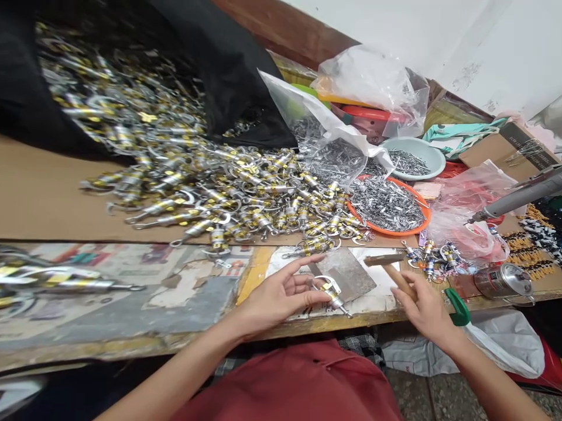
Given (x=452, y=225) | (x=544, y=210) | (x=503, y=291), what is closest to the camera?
(x=503, y=291)

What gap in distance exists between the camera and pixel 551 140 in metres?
0.25

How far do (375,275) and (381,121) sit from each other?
1.754ft

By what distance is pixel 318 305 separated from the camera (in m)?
0.32

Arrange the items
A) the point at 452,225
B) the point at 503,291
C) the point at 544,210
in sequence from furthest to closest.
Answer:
the point at 544,210 > the point at 452,225 > the point at 503,291

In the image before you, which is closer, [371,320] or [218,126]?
[371,320]

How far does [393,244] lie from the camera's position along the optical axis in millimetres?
370

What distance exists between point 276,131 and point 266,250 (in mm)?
337

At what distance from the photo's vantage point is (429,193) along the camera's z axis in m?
0.43

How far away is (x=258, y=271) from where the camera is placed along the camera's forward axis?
36.5 centimetres

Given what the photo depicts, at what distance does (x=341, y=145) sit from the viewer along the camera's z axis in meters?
0.53

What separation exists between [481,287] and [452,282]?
7.2cm

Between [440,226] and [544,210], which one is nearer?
[440,226]

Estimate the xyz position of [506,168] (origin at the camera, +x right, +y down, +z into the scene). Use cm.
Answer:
(52.0, -14.9, 26.8)

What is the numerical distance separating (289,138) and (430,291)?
1.630ft

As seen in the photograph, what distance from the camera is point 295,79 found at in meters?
0.65

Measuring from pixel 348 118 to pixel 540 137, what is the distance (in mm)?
588

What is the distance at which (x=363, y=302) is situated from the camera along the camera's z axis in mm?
307

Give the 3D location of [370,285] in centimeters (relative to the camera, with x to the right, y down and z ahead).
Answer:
(12.4, 16.1, 27.4)

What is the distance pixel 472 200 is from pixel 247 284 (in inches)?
22.14

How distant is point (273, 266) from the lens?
366mm

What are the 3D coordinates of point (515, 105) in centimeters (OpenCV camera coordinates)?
(68.7, -47.6, 32.6)
